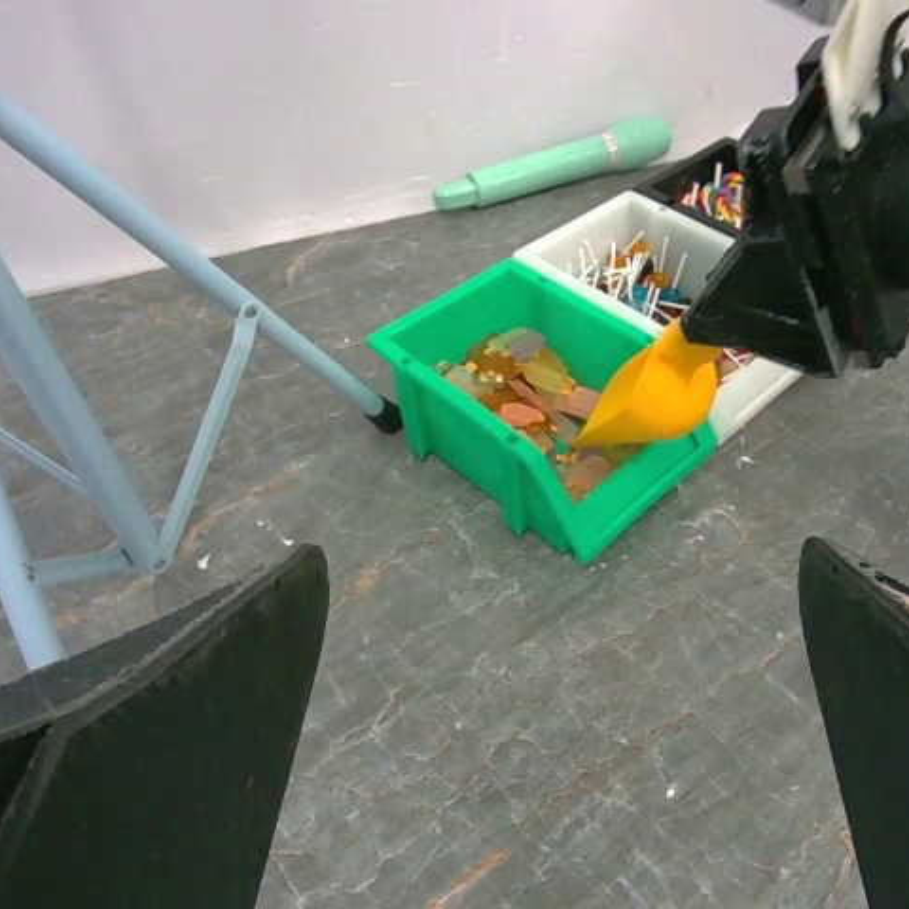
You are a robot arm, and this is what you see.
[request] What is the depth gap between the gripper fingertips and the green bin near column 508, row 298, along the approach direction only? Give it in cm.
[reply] 34.5
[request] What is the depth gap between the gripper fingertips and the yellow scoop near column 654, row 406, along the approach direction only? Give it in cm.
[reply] 19.6
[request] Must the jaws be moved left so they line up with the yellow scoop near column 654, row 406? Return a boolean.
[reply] False
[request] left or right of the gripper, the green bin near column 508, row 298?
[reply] left
